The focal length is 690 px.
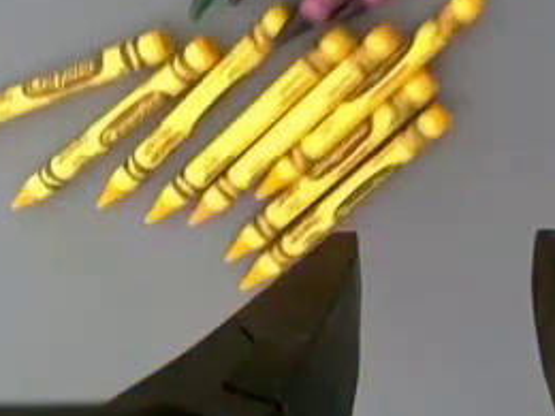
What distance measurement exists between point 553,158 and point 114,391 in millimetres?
187

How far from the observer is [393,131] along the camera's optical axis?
20.1 cm

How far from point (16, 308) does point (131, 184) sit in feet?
0.255

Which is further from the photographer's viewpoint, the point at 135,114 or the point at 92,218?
the point at 92,218

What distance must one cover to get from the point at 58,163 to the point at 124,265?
0.144 ft

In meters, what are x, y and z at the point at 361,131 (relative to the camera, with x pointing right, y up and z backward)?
(0.025, 0.023, -0.201)

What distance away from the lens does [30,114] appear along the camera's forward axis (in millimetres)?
232

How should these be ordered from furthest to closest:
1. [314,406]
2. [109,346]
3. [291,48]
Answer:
[109,346] > [291,48] > [314,406]

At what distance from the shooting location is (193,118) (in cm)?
21.2

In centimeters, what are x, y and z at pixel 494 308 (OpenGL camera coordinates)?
(7.3, -3.4, -22.6)

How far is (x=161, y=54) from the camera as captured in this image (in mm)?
206

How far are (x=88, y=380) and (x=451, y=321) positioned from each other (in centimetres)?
14.2

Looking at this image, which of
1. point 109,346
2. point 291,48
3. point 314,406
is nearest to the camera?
point 314,406

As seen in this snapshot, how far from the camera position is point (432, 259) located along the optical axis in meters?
0.223

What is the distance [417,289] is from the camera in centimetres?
22.9

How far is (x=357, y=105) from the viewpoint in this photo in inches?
7.78

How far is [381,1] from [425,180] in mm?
58

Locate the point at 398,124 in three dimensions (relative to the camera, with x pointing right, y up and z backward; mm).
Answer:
(36, 24, -198)

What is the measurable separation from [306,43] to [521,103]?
65 millimetres

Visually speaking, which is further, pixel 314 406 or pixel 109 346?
pixel 109 346

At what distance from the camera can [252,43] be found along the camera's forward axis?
0.645ft

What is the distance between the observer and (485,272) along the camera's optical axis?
0.220 metres

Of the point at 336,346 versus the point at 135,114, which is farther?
the point at 135,114
